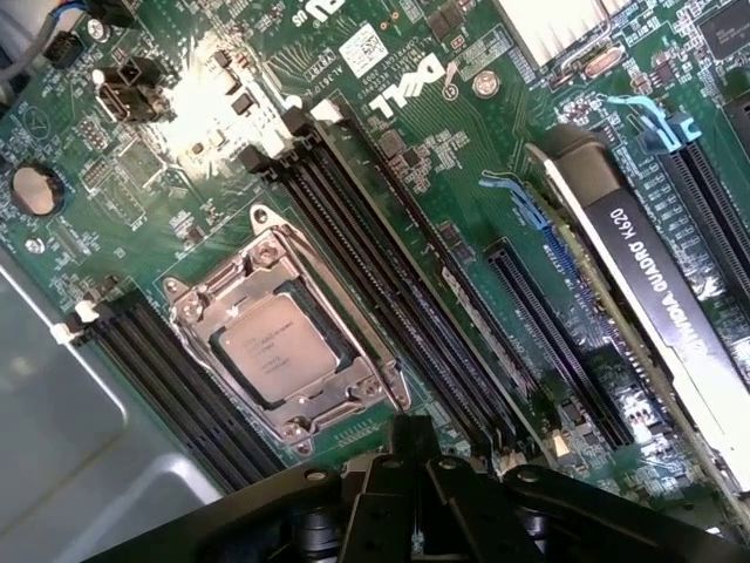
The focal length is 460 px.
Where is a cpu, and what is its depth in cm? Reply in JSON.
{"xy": [277, 347], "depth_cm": 19.0}
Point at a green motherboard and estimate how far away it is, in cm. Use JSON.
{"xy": [470, 210], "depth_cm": 16.2}
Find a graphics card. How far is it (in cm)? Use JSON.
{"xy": [655, 294], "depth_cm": 9.0}
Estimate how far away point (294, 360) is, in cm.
19.0
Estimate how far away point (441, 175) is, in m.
0.16
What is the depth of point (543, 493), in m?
0.09
